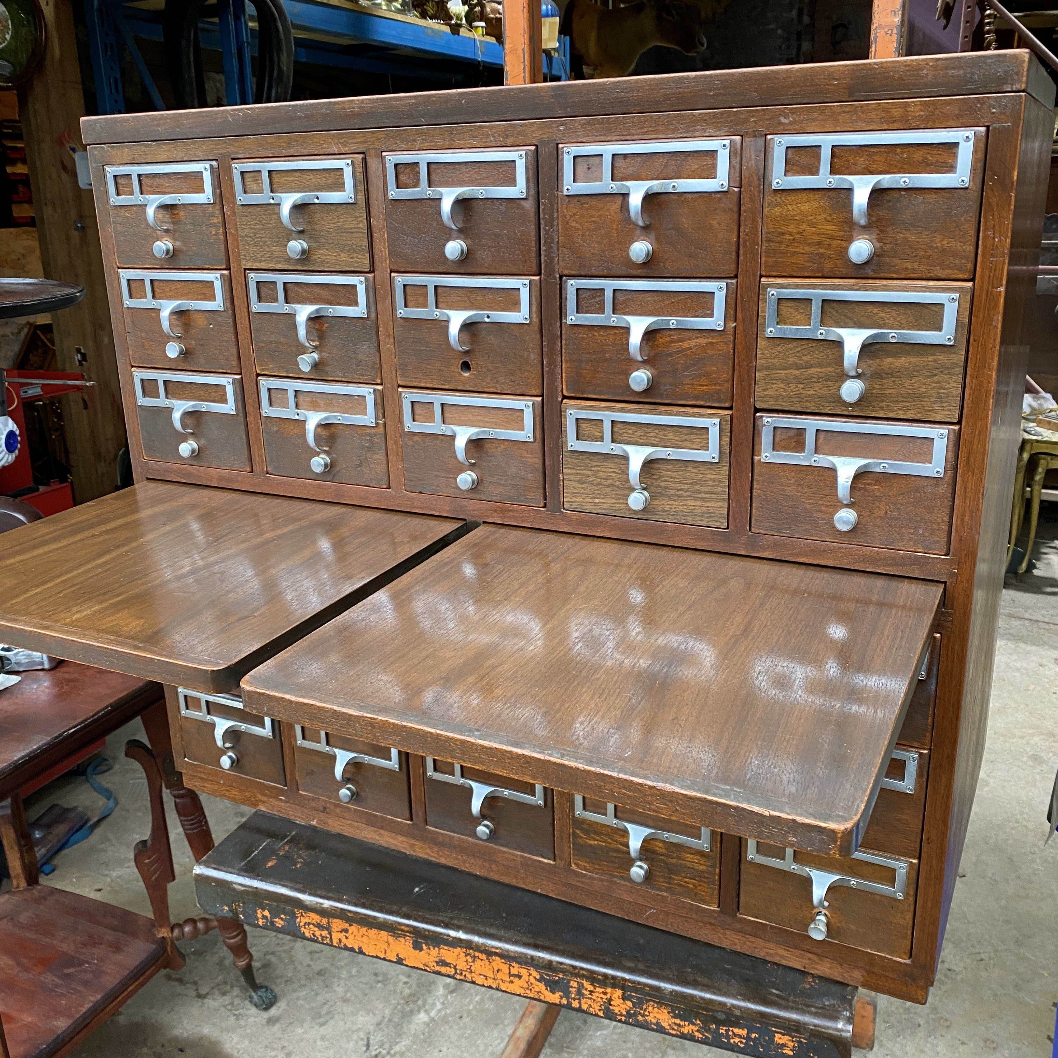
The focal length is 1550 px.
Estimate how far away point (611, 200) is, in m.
1.008
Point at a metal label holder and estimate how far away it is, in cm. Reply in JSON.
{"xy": [879, 180], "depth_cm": 92.5}
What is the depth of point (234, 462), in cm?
123.5
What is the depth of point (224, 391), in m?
1.214
